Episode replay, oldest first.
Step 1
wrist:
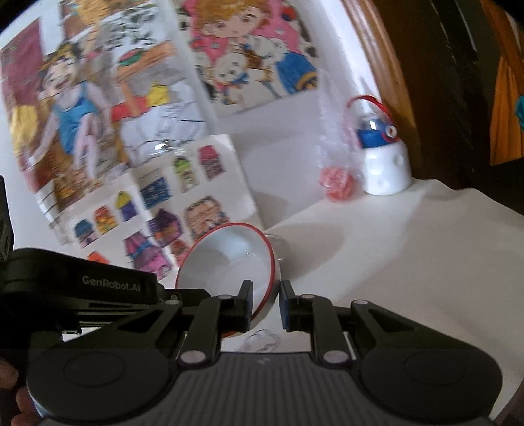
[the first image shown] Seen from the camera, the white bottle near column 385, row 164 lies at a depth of 40.1cm.
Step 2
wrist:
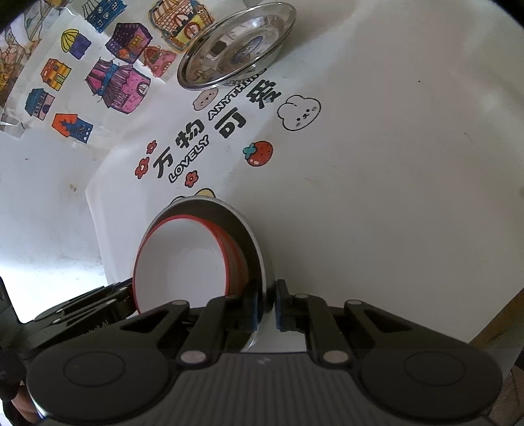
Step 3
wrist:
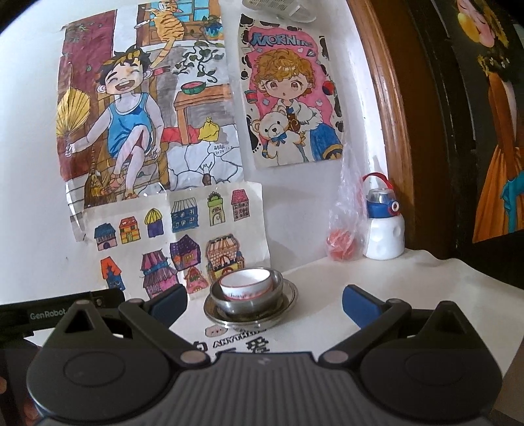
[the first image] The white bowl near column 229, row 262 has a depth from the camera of 19.2cm.
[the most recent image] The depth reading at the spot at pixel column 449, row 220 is 61.3cm.
